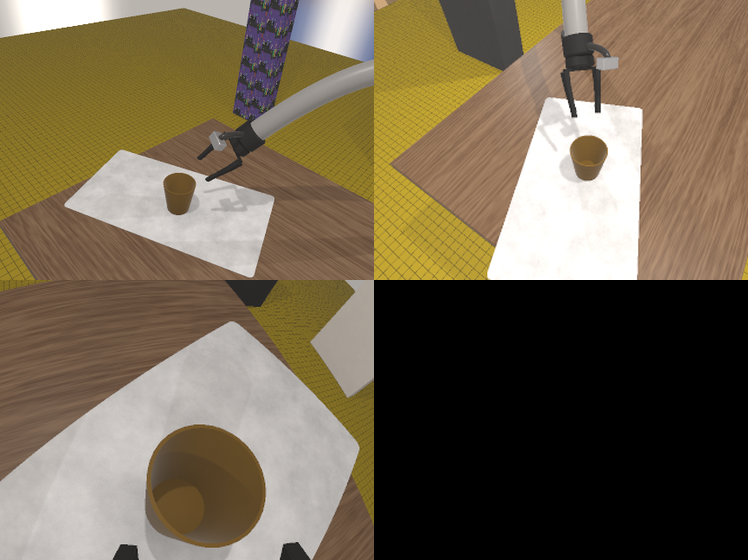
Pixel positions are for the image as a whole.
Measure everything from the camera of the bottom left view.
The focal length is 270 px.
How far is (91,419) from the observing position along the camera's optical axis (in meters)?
0.281

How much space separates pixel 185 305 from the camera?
1.400ft

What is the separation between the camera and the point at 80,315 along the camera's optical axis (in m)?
0.350

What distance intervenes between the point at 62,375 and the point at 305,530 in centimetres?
35.0

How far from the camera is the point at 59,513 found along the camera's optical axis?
0.738 ft

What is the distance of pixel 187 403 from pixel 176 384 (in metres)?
0.030

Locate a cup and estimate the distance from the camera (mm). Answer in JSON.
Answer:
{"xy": [204, 487], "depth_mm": 266}

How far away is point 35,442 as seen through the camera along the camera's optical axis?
24.9 cm

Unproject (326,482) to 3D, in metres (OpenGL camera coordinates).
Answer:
(0.198, -0.085, -0.341)

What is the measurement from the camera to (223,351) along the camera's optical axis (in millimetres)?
396

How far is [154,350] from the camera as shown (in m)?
0.357

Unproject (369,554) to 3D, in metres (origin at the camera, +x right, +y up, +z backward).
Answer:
(0.277, -0.195, -0.308)

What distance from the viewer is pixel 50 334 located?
1.049 feet
